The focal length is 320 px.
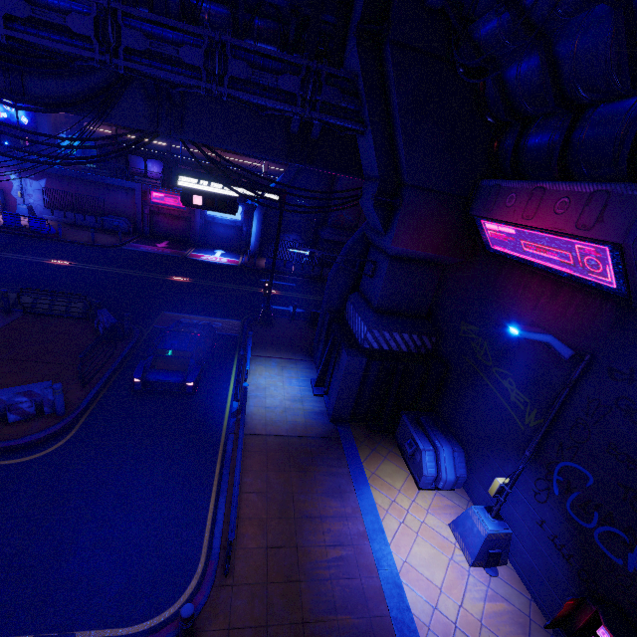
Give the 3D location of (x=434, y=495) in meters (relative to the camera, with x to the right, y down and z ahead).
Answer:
(3.49, 5.32, 9.59)

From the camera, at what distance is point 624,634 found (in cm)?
532

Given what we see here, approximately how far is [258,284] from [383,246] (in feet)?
52.4

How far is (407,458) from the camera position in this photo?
1023cm

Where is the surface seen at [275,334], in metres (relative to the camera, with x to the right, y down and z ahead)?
(-2.34, 0.89, 17.19)

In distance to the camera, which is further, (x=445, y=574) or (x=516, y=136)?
(x=516, y=136)

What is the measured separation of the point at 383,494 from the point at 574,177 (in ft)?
31.0

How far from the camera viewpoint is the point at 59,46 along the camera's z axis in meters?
7.61

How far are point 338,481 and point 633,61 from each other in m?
10.8

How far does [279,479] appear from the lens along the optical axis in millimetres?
9039

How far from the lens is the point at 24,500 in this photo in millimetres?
7406

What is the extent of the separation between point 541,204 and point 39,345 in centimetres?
1710

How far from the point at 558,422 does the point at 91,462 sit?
11.8m

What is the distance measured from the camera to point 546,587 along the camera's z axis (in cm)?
715

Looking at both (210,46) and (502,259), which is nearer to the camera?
(210,46)

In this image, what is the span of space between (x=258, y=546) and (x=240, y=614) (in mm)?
1263

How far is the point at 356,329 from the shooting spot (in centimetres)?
1195

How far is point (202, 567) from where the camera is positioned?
688 centimetres

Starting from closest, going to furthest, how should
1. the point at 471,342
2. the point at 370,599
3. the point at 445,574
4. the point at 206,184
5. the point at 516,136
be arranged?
the point at 370,599 < the point at 445,574 < the point at 516,136 < the point at 471,342 < the point at 206,184

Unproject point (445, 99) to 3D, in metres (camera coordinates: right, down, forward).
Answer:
(3.35, -5.80, 8.41)

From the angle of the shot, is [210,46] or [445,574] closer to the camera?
[445,574]

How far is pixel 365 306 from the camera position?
1180 centimetres

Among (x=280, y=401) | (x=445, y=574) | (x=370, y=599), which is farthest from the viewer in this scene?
(x=280, y=401)
